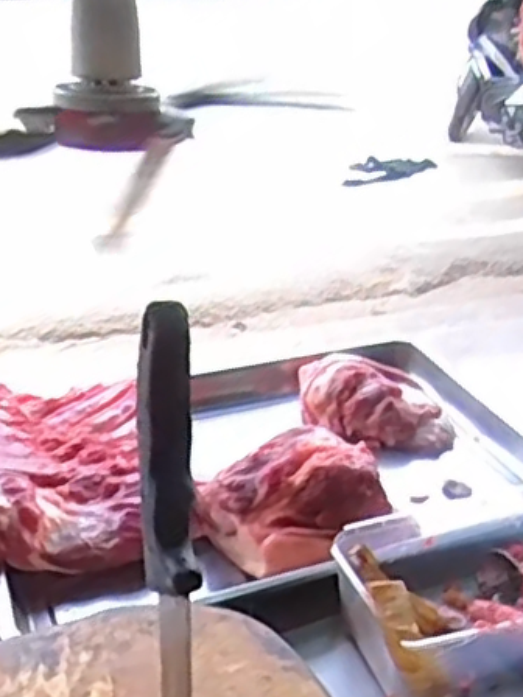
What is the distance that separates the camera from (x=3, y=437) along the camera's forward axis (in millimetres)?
893

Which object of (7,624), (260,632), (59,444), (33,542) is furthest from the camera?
(59,444)

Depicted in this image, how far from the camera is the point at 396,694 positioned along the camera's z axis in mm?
692

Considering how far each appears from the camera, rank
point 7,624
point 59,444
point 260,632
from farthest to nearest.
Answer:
point 59,444 > point 7,624 > point 260,632

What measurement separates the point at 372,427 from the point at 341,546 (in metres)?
0.28

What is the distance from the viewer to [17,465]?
33.49 inches

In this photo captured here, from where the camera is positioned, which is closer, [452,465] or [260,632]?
[260,632]

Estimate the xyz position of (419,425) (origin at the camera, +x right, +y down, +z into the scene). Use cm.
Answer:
(18.6, 9.1, 103.2)

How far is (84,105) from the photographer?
67.4 centimetres

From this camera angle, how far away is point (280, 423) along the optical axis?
1122 mm

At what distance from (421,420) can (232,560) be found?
0.31m

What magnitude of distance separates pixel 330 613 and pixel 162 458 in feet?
1.41

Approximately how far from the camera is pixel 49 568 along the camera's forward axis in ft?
2.64

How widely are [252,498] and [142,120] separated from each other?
35.4 centimetres

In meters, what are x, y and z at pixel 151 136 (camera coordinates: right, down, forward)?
(-0.082, -0.159, 0.678)

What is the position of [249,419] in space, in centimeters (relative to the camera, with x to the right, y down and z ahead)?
(-1.4, 9.1, 113.6)

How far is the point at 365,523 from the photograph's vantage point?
772 mm

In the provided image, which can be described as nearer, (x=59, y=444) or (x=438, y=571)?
(x=438, y=571)

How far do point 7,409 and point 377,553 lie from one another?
0.42 metres

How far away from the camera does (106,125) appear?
659mm

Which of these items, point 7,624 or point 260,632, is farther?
point 7,624

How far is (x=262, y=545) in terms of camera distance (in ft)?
2.64
